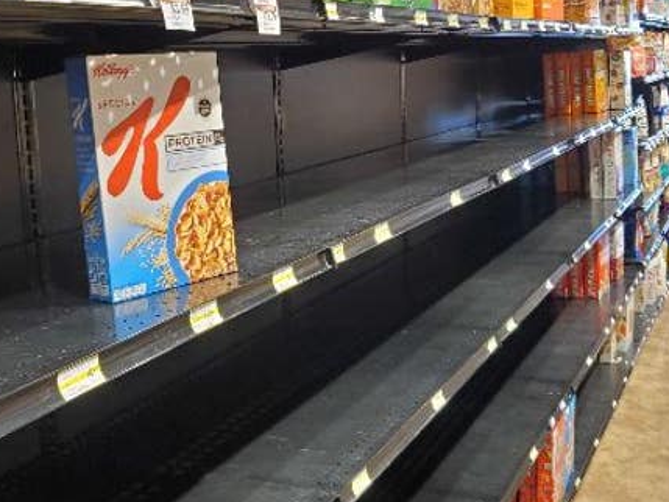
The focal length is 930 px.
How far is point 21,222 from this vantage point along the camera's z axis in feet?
5.79

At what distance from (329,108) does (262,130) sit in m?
0.45

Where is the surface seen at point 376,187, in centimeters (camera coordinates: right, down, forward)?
(11, -16, 236)

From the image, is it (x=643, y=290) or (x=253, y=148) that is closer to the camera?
(x=253, y=148)

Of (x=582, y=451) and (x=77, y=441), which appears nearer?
(x=77, y=441)

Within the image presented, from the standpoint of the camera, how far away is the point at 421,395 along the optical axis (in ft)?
6.97

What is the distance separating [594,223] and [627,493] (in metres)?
1.10

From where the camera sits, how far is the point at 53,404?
3.40 ft

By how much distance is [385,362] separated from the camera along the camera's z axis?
233 centimetres

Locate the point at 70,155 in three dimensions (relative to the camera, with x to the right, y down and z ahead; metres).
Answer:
(-0.53, -0.19, 1.85)

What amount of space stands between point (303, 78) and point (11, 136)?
1.17 meters

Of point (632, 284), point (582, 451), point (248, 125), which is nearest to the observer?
point (248, 125)

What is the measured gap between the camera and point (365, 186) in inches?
93.7

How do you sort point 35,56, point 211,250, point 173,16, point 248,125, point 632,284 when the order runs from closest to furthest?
point 173,16, point 211,250, point 35,56, point 248,125, point 632,284

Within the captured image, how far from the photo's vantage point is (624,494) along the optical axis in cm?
356

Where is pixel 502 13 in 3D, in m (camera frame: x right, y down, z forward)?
(0.50, -0.71, 2.77)

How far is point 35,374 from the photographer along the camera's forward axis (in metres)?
1.05

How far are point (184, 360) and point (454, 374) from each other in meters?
0.65

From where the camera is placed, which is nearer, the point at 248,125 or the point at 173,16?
the point at 173,16

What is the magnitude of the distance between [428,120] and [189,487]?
7.78 feet

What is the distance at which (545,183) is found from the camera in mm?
4779

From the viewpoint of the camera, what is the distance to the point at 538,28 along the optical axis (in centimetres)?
289

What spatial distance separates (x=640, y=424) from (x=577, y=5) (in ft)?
6.06
